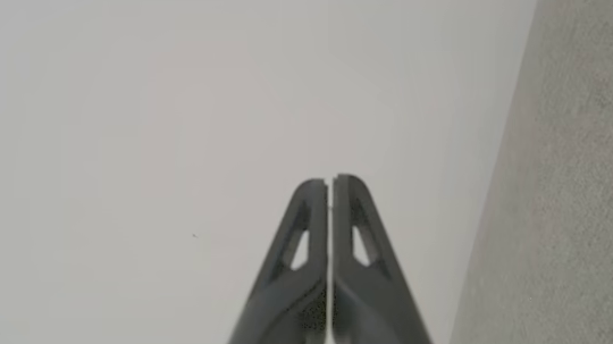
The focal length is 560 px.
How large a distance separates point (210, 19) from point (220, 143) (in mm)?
138

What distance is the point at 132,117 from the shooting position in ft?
1.909

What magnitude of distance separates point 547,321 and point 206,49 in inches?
14.95

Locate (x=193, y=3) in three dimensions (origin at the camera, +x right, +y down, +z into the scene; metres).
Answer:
(-0.108, -0.160, 0.518)

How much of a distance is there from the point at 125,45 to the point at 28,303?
1.223ft

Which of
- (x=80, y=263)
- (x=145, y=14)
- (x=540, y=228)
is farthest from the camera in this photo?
(x=80, y=263)

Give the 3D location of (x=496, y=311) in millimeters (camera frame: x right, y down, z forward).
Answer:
(147, 107, 445)

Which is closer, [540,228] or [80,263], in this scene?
[540,228]

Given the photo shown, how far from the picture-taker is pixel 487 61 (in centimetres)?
57.4

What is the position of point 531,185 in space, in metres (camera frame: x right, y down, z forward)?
(0.147, 0.009, 0.367)

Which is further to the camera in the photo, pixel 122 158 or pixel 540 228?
pixel 122 158

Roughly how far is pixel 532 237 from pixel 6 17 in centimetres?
49.4

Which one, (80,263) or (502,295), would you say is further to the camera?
(80,263)

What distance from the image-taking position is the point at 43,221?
25.63 inches

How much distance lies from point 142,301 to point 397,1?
476 millimetres

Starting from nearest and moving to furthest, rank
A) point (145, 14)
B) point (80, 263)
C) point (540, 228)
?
point (540, 228)
point (145, 14)
point (80, 263)

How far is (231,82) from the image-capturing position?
22.20 inches

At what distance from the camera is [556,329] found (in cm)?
32.4

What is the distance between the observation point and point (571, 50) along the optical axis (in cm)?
30.6

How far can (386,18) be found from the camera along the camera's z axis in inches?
21.03

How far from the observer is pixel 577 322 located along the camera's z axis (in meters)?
0.298

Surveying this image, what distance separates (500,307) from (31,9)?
48.6 centimetres

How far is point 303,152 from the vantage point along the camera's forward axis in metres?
0.611
